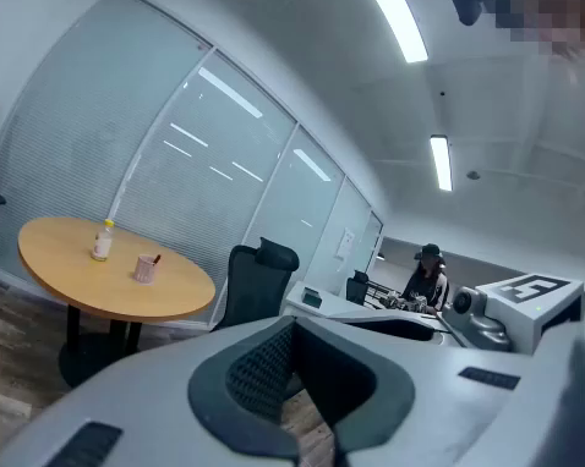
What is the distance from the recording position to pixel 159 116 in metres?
1.05

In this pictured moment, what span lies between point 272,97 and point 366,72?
53.91 inches

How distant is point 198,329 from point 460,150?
14.091 ft

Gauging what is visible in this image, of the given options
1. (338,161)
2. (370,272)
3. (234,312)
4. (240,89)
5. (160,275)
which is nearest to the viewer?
(160,275)

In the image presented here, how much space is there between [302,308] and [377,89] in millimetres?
2806

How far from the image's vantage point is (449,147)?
2.22 metres

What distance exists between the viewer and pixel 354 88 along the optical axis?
6.904ft

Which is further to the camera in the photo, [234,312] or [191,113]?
[191,113]

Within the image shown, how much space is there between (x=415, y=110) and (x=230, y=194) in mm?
2692

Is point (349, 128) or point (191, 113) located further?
point (349, 128)

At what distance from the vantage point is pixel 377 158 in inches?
119.03

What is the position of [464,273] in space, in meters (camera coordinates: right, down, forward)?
(3.610, 0.868, 3.005)

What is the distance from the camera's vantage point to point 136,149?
102.2 cm

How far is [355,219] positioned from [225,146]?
7.635ft

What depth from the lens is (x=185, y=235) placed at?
1419mm

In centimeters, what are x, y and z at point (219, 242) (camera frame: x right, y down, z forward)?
(-66.7, 8.6, 163.1)

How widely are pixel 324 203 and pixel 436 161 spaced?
1632mm

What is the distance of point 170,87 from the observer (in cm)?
102.3

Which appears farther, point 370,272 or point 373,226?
point 370,272

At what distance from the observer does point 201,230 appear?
149.7cm

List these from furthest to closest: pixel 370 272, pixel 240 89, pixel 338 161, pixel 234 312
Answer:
pixel 370 272, pixel 338 161, pixel 240 89, pixel 234 312

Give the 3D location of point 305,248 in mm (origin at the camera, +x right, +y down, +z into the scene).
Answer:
(166, 199, 2376)

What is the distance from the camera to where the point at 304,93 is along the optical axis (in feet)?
5.84
